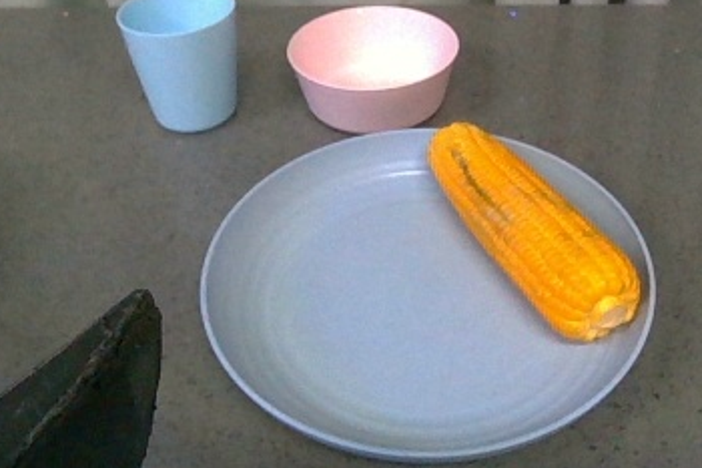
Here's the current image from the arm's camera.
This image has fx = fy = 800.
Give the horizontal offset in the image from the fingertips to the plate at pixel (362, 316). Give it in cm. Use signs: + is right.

-3.9

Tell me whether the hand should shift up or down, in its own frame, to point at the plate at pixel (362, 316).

down

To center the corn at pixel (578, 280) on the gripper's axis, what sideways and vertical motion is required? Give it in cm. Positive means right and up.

(6.4, -17.7)

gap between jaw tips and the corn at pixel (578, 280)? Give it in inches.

11.1

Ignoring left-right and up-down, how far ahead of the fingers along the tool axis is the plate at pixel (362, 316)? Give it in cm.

22.7

